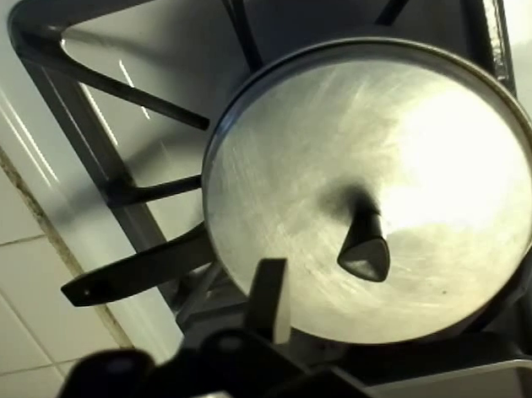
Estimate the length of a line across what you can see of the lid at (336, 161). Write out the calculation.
Actual size ≈ 15.3 cm
Endpoints: (241, 95), (506, 281)
Size in the image = sqrt((506 - 241)^2 + (281 - 95)^2) = 324 px
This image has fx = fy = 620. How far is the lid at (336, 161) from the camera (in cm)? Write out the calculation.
Depth = focal length * actual size / size in the image = 620 * 15.3 / 324 = 29.3 cm
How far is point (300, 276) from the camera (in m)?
0.300
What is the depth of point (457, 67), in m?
0.257
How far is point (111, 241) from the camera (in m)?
0.421
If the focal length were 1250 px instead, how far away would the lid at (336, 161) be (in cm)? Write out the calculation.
Depth = focal length * actual size / size in the image = 1250 * 15.3 / 324 = 59.0 cm
